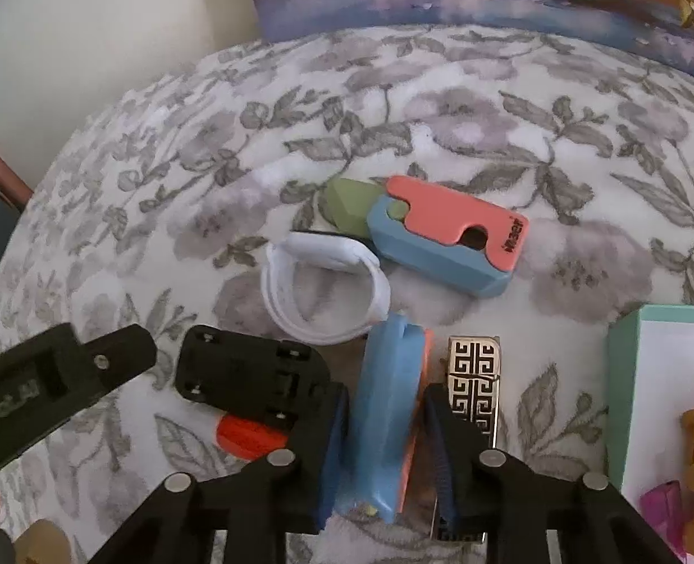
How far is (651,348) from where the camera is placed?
0.106 m

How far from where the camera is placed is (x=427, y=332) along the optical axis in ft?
0.381

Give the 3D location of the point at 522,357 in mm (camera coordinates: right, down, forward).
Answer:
(72, 31, 127)

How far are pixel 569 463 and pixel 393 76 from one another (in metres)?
0.271

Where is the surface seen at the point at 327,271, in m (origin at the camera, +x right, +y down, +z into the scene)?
(-0.010, -0.005, 0.170)

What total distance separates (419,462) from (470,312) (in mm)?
67

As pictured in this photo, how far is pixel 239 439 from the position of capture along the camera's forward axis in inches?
4.91

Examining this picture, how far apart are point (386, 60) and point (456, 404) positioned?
26.4 centimetres

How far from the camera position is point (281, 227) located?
0.191 meters

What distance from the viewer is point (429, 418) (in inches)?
4.04

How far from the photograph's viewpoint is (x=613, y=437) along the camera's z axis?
0.295 ft

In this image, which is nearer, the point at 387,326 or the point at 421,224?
the point at 387,326

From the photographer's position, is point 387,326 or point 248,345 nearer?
point 387,326

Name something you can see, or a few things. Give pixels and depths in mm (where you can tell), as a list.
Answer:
- black plastic mount [247, 375]: 133 mm
- white band [320, 294]
- gold-patterned flat box [474, 389]: 115 mm
- red tube [247, 434]: 125 mm
- flowered cloth [488, 131]: 182 mm
- teal tray [623, 389]: 91 mm

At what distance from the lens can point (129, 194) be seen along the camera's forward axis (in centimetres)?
26.8

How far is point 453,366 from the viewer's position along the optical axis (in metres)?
0.120

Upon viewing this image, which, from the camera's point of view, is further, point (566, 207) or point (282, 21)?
point (282, 21)

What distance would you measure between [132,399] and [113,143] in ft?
1.149
